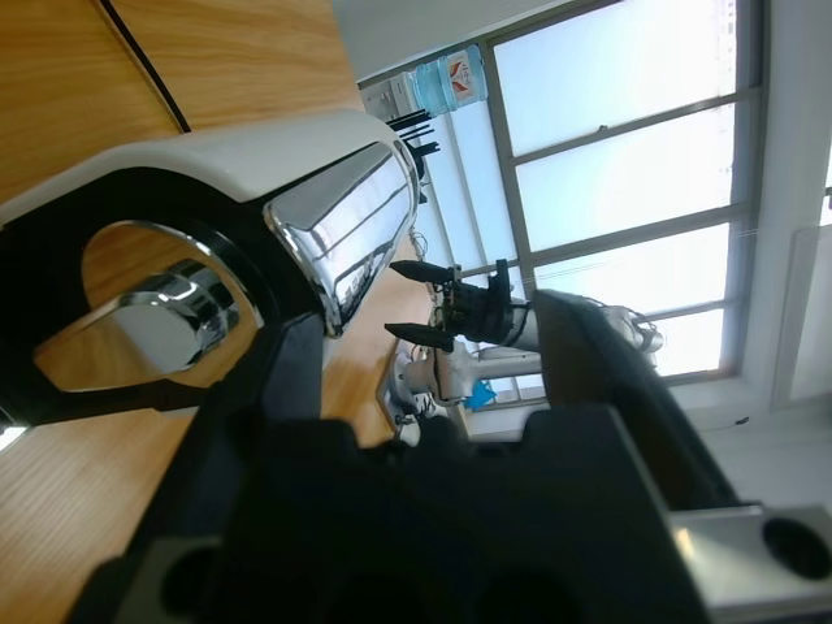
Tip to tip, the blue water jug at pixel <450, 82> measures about 44 centimeters.
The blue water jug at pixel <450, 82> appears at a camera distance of 241 centimeters.
